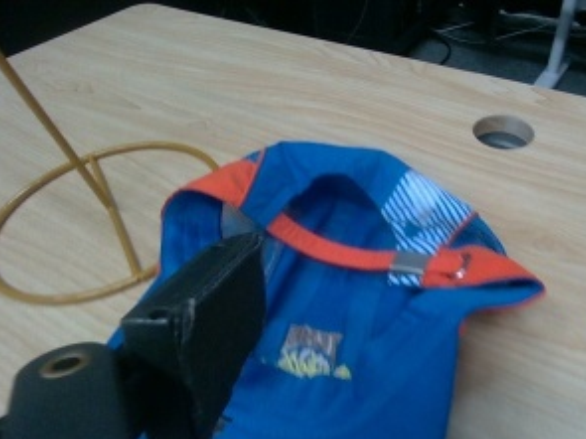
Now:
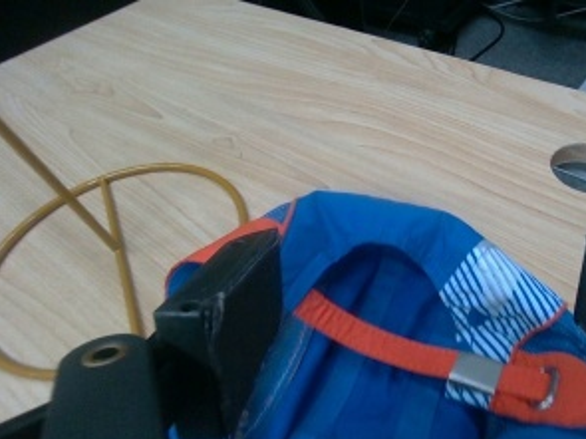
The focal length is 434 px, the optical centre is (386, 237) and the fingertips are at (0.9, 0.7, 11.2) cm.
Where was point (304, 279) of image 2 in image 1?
[275, 204]
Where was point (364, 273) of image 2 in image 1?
[325, 207]
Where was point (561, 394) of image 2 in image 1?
[471, 268]
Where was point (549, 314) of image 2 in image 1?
[463, 218]
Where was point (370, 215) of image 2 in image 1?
[324, 155]
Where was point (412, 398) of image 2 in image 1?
[363, 288]
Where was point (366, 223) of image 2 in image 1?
[321, 160]
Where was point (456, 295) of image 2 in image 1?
[394, 212]
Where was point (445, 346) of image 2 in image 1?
[388, 252]
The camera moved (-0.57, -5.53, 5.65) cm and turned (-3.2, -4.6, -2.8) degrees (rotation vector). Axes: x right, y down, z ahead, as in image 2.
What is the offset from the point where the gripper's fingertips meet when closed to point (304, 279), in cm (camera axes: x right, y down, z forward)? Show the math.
Same point in image 1: (275, 204)
Lens distortion: small
With the camera's turn undone = (275, 204) rotated by (3.2, 4.6, 2.8) degrees = (313, 176)
Shift in y = 176 - 279 = -103 px
Pixels from centre = 176 - 237 = -61 px
Depth = (focal length * move down - pixels from centre * move ahead) / shift = (434 * (-5.53) - (-61) * 5.65) / (-103) = (-2400.02 - (-344.65)) / (-103) = -2055.37 / (-103) = 20.0 cm
Right of the camera = (x - centre x) * depth / focal length = (304 - 386) * 20.0 / 434 = -3.8 cm
Down from the camera = (y - centre y) * depth / focal length = (279 - 237) * 20.0 / 434 = 1.9 cm
From the fingertips = (right, down, depth) - fingertips = (-3.8, 1.9, 20.0) - (0.9, 0.7, 11.2) = (-4.7, 1.2, 8.8) cm
Between the fingers? no
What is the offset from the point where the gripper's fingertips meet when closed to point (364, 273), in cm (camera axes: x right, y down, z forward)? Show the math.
Same point in image 1: (325, 207)
Lens distortion: small
With the camera's turn undone = (325, 207) rotated by (3.2, 4.6, 2.8) degrees = (362, 181)
Shift in y = 181 - 273 = -92 px
Pixels from centre = 181 - 237 = -56 px
Depth = (focal length * move down - pixels from centre * move ahead) / shift = (434 * (-5.53) - (-56) * 5.65) / (-92) = (-2400.02 - (-316.4)) / (-92) = -2083.62 / (-92) = 22.6 cm
Right of the camera = (x - centre x) * depth / focal length = (364 - 386) * 22.6 / 434 = -1.1 cm
Down from the camera = (y - centre y) * depth / focal length = (273 - 237) * 22.6 / 434 = 1.9 cm
From the fingertips = (right, down, depth) - fingertips = (-1.1, 1.9, 22.6) - (0.9, 0.7, 11.2) = (-2.0, 1.2, 11.4) cm
Between the fingers? no
